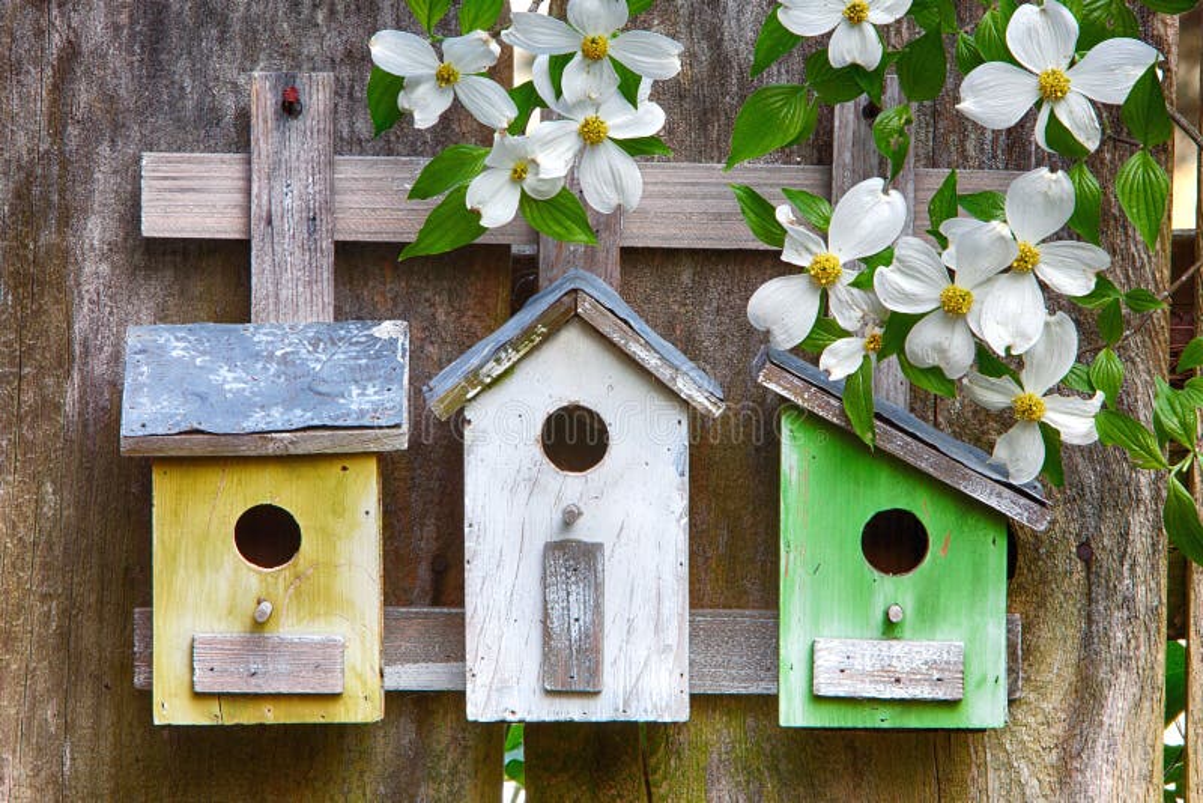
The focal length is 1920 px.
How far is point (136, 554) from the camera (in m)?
0.933
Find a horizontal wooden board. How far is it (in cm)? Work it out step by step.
Pixel: (441, 650)
Edge pixels: (134, 644), (1012, 650)
Apparent size = √((1012 - 134)² + (650 - 644)²) = 878 px
Real size ≈ 41.2 cm
Depth = focal length · real size / apparent size = 1920 · 41.2 / 878 = 90.1 cm
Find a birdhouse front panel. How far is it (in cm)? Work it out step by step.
Pixel: (578, 537)
Edge pixels: (575, 318), (578, 718)
Apparent size = √((578 - 575)² + (718 - 318)²) = 400 px
Real size ≈ 18.0 cm
Depth = focal length · real size / apparent size = 1920 · 18.0 / 400 = 86.4 cm
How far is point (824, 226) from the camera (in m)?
0.830
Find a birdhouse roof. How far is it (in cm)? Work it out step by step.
Pixel: (546, 324)
Edge pixels: (423, 390), (712, 378)
Apparent size = √((712 - 423)² + (390 - 378)²) = 289 px
Real size ≈ 12.8 cm
Depth = focal length · real size / apparent size = 1920 · 12.8 / 289 = 85.0 cm
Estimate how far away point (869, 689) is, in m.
0.867
